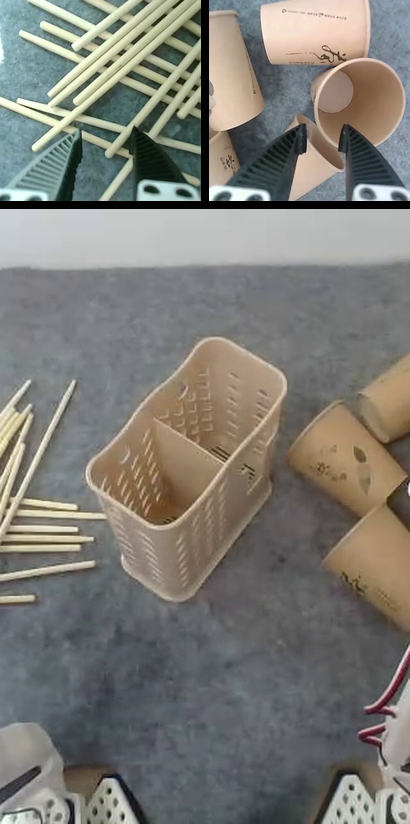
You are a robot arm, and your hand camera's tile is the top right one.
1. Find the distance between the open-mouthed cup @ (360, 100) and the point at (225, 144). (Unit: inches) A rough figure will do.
Estimated: 6in.
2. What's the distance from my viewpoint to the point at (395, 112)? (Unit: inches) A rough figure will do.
Close to 6in.
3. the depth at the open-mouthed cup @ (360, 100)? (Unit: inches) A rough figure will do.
Somewhere near 8in.
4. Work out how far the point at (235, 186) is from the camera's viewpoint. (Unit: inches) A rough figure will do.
Around 3in.
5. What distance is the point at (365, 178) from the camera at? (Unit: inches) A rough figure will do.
Approximately 3in.
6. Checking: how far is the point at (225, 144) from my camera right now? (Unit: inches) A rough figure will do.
It's roughly 7in from the lens.
